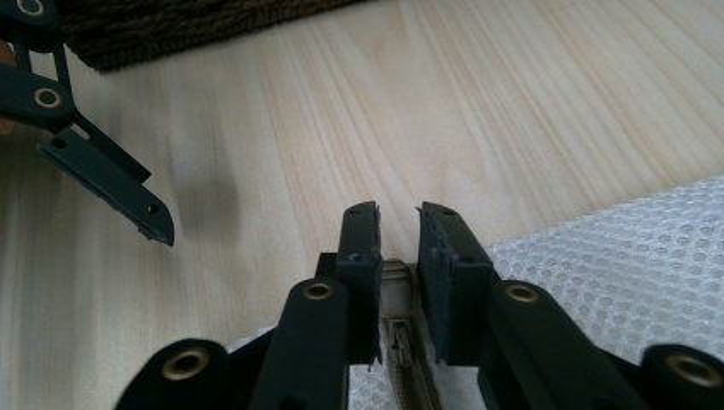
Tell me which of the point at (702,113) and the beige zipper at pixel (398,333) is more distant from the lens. The point at (702,113)
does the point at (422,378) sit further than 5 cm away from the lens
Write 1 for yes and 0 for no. 1
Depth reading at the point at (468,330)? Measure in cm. 7.3 cm
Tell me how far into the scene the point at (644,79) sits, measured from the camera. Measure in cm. 15.1 cm
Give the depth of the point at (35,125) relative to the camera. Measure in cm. 9.8 cm
